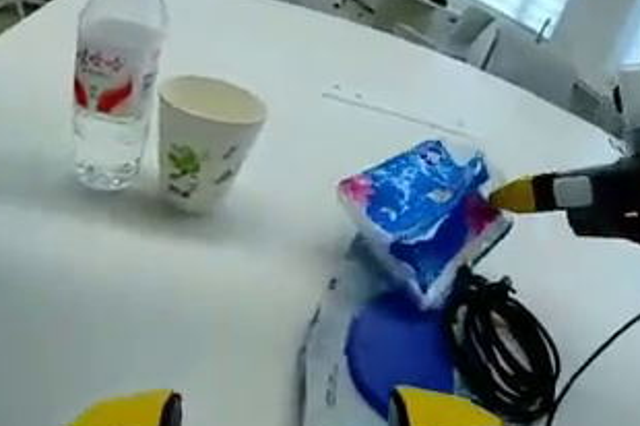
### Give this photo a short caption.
Everyday items on a white table

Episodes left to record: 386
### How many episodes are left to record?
386 episodes

### How wide should I open the fingers to get around the paper cup at (205,139)?
about 6.2 cm

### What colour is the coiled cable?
Black

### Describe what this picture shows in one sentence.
A white table holds a clear plastic bottle, a paper cup, a blue and white package, a flat white and blue item and a coiled black cable, with yellow and black gripper parts in view.

### how far away is the object at (356,377) from the camera in this shot
about 22.5 cm

